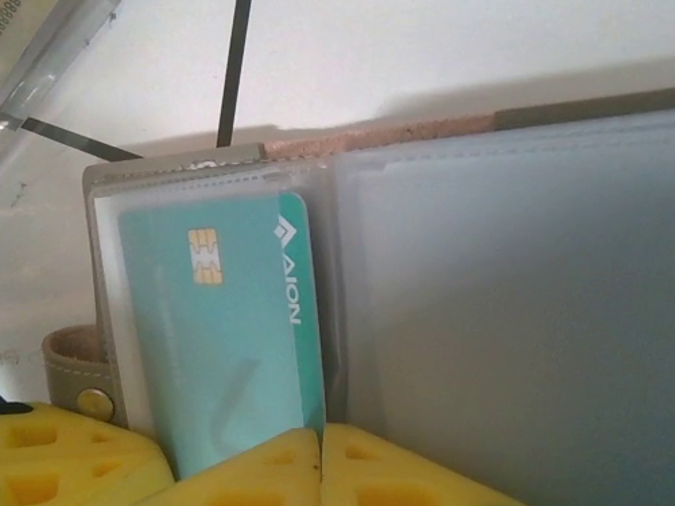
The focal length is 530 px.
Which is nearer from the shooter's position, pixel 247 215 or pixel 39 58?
pixel 247 215

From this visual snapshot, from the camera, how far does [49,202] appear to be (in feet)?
0.482

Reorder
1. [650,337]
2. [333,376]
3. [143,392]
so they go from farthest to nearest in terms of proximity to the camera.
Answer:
1. [143,392]
2. [333,376]
3. [650,337]

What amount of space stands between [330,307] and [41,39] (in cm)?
10.0

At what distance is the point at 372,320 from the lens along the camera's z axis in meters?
0.088

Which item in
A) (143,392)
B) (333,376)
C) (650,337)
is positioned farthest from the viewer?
(143,392)

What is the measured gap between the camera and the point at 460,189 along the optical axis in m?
0.079

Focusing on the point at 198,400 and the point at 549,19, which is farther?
the point at 198,400

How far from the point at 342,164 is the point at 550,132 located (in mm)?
33

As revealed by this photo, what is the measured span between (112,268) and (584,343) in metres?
0.097

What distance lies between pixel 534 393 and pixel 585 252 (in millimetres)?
21

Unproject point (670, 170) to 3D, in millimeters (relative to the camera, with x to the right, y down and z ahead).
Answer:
(41, -10, 67)

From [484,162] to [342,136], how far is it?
0.026 metres

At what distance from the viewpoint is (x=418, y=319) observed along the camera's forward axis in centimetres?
8.4

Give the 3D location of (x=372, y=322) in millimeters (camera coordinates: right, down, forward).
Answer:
(6, 11, 88)

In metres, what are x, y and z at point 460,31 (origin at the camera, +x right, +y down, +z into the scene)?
(0.018, -0.033, 0.079)

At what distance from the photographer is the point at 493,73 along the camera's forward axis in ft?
0.254

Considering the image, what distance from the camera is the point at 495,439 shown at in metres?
0.080

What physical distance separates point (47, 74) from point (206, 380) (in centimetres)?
9.1

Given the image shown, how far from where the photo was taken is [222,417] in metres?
0.106

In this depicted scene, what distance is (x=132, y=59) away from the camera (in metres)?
0.120

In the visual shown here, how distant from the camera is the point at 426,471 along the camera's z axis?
0.073 metres

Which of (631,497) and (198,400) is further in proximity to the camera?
(198,400)
